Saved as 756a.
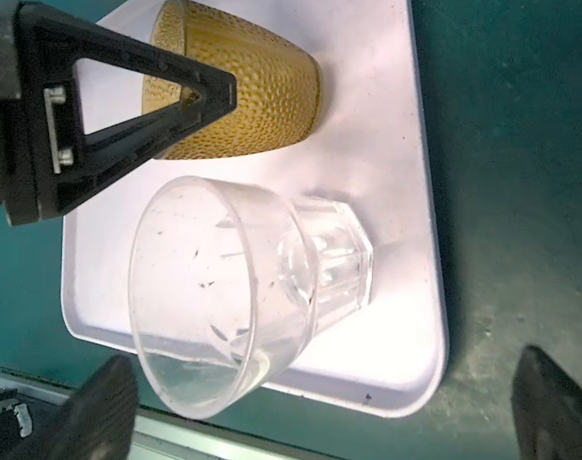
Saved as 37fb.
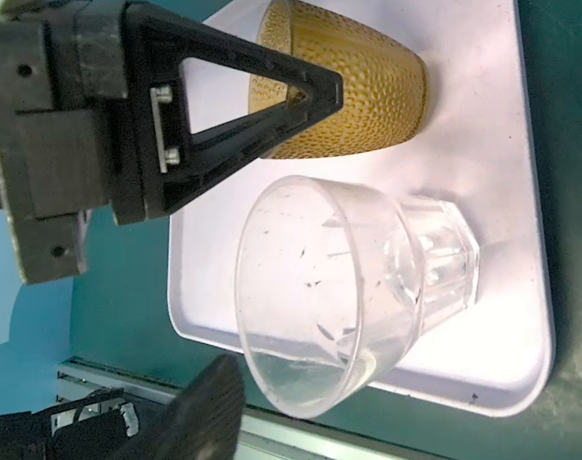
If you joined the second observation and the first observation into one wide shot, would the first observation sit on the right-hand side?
yes
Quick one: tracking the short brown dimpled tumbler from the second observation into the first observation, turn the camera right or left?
left
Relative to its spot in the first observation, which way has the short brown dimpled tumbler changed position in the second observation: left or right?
right
